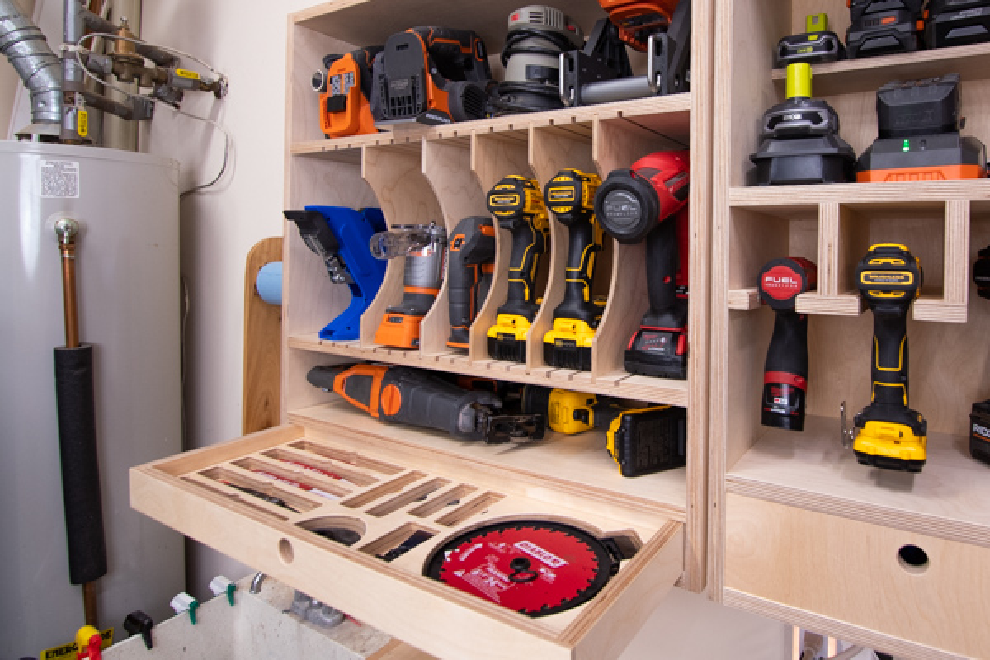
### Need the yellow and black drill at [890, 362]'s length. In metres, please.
roughly 0.211 meters

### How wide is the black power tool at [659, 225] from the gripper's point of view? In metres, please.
roughly 0.079 meters

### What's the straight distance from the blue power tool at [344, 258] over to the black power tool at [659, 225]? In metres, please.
roughly 0.476 meters

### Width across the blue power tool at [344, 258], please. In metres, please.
roughly 0.086 meters

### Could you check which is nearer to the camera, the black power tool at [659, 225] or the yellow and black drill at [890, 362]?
the yellow and black drill

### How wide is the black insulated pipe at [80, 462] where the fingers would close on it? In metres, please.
roughly 0.061 meters

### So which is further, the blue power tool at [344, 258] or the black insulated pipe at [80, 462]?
the black insulated pipe

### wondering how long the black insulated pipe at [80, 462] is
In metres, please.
roughly 0.389 meters

